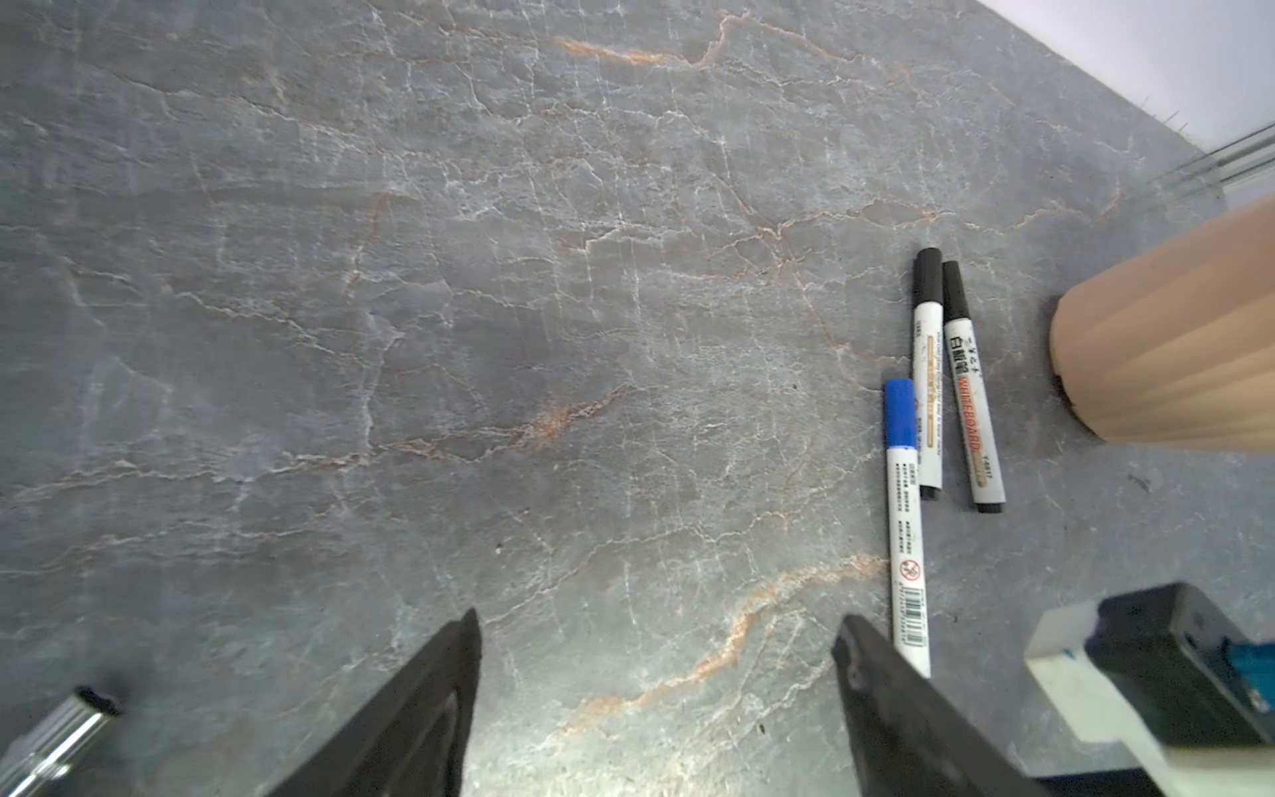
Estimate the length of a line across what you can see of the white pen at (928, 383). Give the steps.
Actual size ≈ 13.7 cm
Endpoints: (928, 248), (928, 499)
Size in the image = 499 - 248 = 251 px
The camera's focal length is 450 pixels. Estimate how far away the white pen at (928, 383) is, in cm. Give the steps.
Depth = focal length * actual size / size in the image = 450 * 13.7 / 251 = 24.6 cm
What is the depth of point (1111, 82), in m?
0.437
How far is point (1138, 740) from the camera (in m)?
0.134
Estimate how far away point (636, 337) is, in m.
0.196
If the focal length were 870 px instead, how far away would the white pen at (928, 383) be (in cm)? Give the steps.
Depth = focal length * actual size / size in the image = 870 * 13.7 / 251 = 47.5 cm
